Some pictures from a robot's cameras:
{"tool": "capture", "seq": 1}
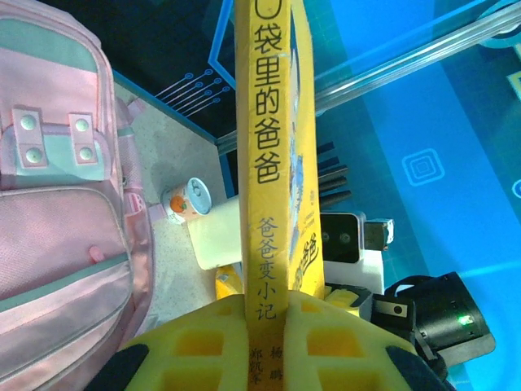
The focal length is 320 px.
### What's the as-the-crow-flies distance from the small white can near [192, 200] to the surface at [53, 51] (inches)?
11.9

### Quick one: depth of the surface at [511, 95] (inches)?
26.7

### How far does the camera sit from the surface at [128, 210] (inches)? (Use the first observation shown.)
17.4

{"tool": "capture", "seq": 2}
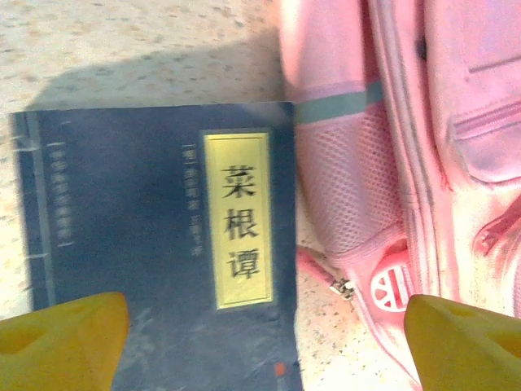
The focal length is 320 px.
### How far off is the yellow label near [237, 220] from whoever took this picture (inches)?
6.5

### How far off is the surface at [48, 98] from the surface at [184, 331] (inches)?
5.3

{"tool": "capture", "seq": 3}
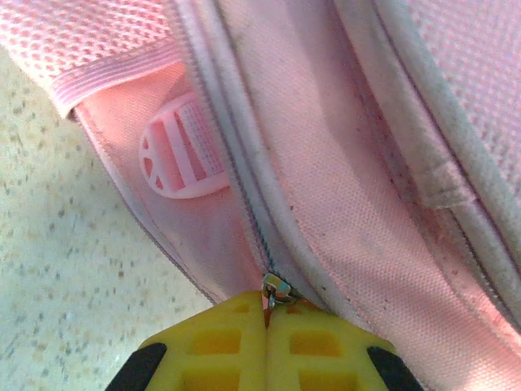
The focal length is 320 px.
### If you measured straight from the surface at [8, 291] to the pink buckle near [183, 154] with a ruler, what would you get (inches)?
4.5

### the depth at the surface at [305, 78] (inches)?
2.7

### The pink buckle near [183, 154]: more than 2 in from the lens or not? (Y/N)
Y

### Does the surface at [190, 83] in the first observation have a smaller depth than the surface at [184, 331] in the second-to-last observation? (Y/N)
N

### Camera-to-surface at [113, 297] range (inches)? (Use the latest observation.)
5.8

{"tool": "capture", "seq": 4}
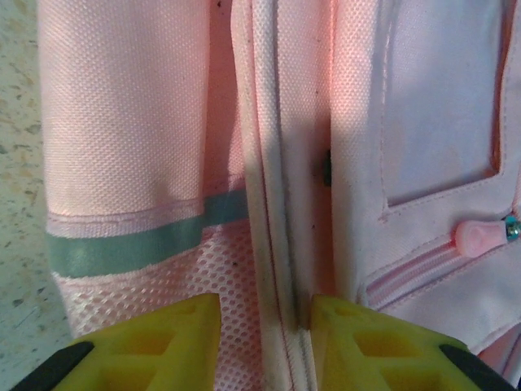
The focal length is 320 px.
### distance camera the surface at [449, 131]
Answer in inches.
5.4

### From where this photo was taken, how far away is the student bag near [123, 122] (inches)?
3.1

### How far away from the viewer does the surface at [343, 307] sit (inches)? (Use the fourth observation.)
3.2

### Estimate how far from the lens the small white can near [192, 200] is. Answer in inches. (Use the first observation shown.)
22.8

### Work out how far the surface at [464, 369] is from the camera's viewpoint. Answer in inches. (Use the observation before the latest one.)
2.9

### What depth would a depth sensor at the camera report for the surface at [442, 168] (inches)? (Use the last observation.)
5.4

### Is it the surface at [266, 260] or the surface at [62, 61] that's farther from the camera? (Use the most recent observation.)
surface at [266, 260]

